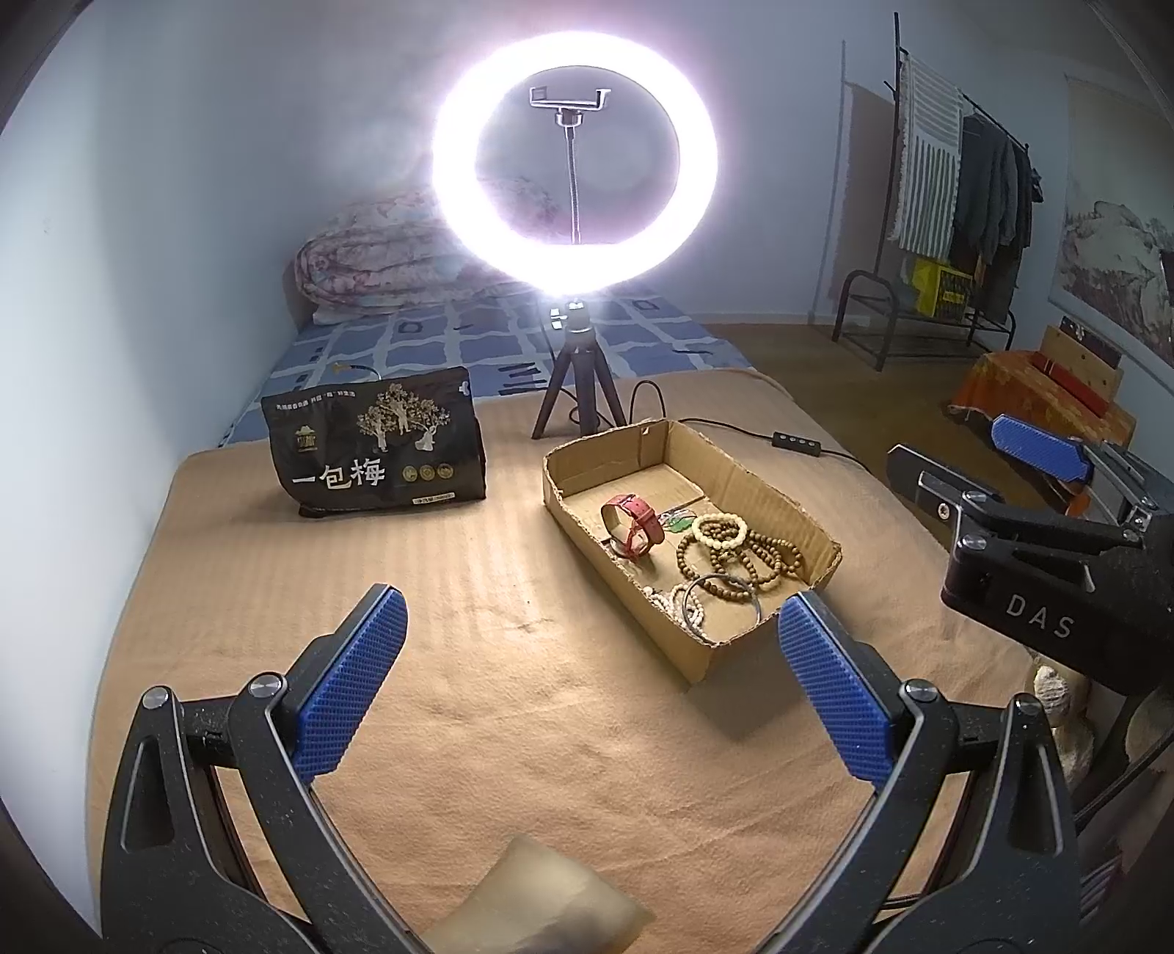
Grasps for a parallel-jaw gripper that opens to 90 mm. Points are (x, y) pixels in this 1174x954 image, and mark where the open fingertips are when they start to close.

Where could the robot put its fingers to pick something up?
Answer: [[635, 644], [645, 583]]

